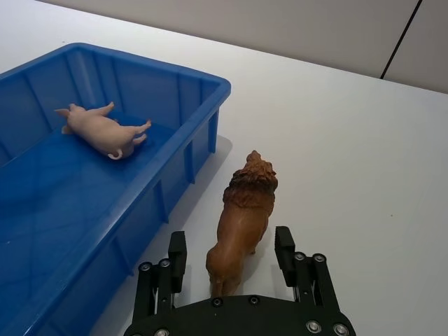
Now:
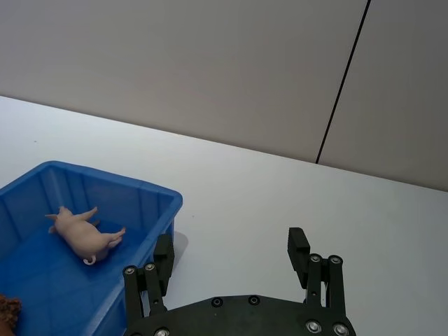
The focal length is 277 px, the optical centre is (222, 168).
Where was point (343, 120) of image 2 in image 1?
[431, 18]
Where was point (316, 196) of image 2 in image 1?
[381, 112]
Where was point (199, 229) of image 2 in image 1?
[243, 135]
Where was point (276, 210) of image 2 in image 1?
[334, 123]
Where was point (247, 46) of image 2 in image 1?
out of view
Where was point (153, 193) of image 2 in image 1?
[195, 79]
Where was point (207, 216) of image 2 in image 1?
[253, 123]
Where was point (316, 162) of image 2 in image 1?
[381, 77]
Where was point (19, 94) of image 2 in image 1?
out of view
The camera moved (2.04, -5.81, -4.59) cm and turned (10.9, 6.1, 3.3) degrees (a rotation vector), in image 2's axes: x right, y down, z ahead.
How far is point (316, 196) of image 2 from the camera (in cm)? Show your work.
Match in image 1: (381, 112)
Lens distortion: small
Without the rotation = (381, 112) rotated by (-10.9, -6.1, -3.3) degrees = (339, 159)
Disparity in y = 159 − 196 = -37 px
Pixels from centre = 159 − 168 = -9 px
Depth = (focal length × move down − pixels from centre × move ahead) ÷ disparity = (277 × (-5.81) − (-9) × (-4.59)) ÷ (-37) = (-1609.37 − 41.31) ÷ (-37) = -1650.68 ÷ (-37) = 44.6 cm
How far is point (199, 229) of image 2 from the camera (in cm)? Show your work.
Match in image 1: (243, 135)
Lens distortion: small
Without the rotation = (243, 135) rotated by (-10.9, -6.1, -3.3) degrees = (213, 188)
Disparity in y = 188 − 229 = -41 px
Pixels from centre = 188 − 168 = 20 px
Depth = (focal length × move down − pixels from centre × move ahead) ÷ disparity = (277 × (-5.81) − 20 × (-4.59)) ÷ (-41) = (-1609.37 − (-91.8)) ÷ (-41) = -1517.57 ÷ (-41) = 37.0 cm
